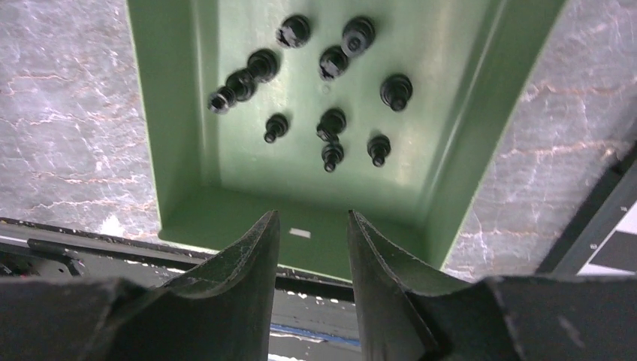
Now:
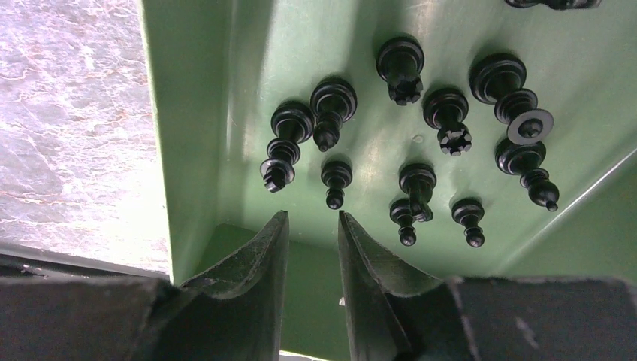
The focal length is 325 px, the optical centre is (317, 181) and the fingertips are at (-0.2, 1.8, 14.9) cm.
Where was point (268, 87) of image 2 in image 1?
[222, 64]
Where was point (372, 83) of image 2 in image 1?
[285, 50]
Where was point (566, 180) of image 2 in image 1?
[440, 112]
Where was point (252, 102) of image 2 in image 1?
[213, 75]
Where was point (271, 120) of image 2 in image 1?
[225, 84]
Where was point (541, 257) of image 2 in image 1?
[447, 186]
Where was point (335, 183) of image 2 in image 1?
[273, 127]
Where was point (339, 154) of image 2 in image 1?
[276, 109]
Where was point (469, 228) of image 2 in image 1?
[376, 154]
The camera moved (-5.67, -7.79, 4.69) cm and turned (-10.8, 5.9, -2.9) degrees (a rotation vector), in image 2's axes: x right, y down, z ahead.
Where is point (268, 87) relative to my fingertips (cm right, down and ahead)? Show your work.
Same point in image 1: (222, 64)
Lens distortion: small
With the camera's turn undone = (222, 64) rotated by (10.8, -5.9, 2.9) degrees = (182, -24)
Parallax in y = -24 - 87 = -111 px
Pixels from centre = -24 - 181 = -205 px
Depth = (focal length × move down - pixels from centre × move ahead) / parallax = (325 × (-7.79) - (-205) × 4.69) / (-111) = (-2531.75 - (-961.45)) / (-111) = -1570.3 / (-111) = 14.1 cm
Right of the camera = (x - centre x) × depth / focal length = (268 - 317) × 14.1 / 325 = -2.1 cm
Down from the camera = (y - centre y) × depth / focal length = (87 - 181) × 14.1 / 325 = -4.1 cm
Offset = (right, down, depth) - fingertips = (-2.1, -4.1, 14.1) - (-0.2, 1.8, 14.9) = (-1.9, -5.9, -0.8) cm
Would the fingertips close on that exact spot? no
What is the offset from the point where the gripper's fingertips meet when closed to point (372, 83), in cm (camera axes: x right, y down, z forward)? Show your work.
Same point in image 1: (285, 50)
Lens distortion: small
With the camera's turn undone = (285, 50) rotated by (10.8, -5.9, 2.9) degrees = (255, -34)
Parallax in x = 255 - 372 = -117 px
Pixels from centre = 255 - 317 = -62 px
Depth = (focal length × move right - pixels from centre × move ahead) / parallax = (325 × (-5.67) - (-62) × 4.69) / (-117) = (-1842.75 - (-290.78)) / (-117) = -1551.97 / (-117) = 13.3 cm
Right of the camera = (x - centre x) × depth / focal length = (372 - 317) × 13.3 / 325 = 2.3 cm
Down from the camera = (y - centre y) × depth / focal length = (83 - 181) × 13.3 / 325 = -4.0 cm
Offset = (right, down, depth) - fingertips = (2.3, -4.0, 13.3) - (-0.2, 1.8, 14.9) = (2.5, -5.8, -1.6) cm
Would the fingertips close on that exact spot? no
